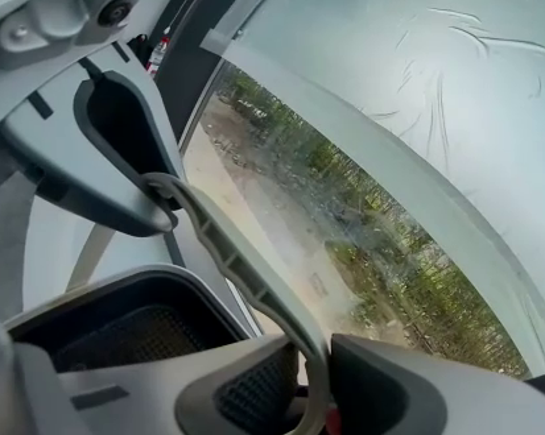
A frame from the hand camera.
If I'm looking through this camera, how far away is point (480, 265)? Roughly 11.4 cm
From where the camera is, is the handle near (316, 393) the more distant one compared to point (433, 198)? No
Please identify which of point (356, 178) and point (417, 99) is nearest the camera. Point (417, 99)
